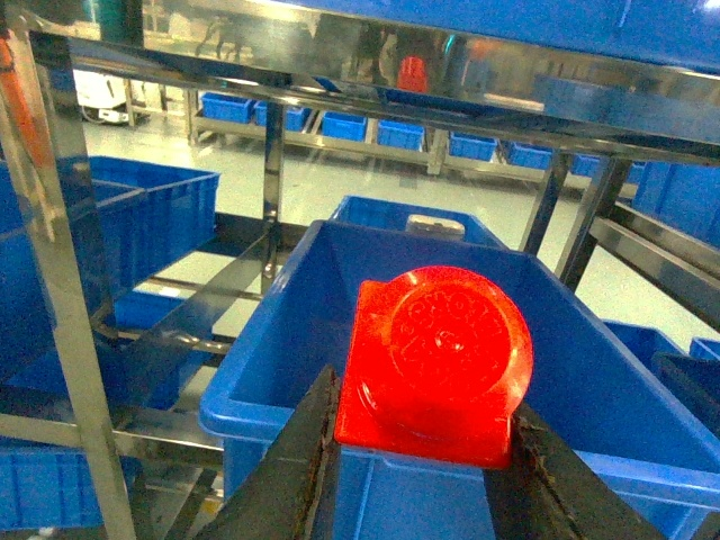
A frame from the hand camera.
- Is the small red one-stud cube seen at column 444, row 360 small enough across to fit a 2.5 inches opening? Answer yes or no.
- yes
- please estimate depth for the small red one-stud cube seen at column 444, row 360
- 74 millimeters, roughly.
